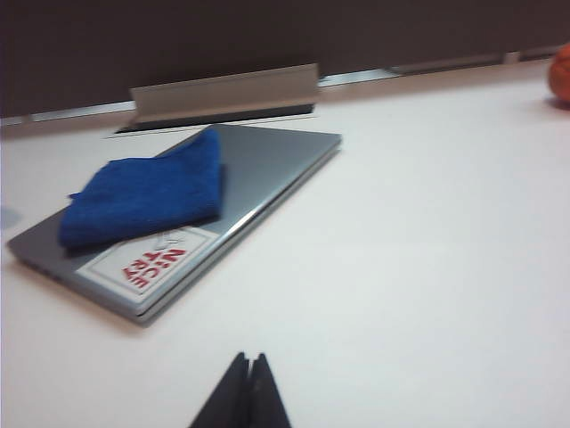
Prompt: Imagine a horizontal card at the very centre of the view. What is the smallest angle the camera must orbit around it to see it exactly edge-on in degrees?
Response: 32°

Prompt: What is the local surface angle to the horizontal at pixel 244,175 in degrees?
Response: 1°

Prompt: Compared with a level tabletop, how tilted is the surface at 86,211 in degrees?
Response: 13°

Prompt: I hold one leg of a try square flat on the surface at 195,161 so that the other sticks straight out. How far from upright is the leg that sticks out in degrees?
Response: 28°

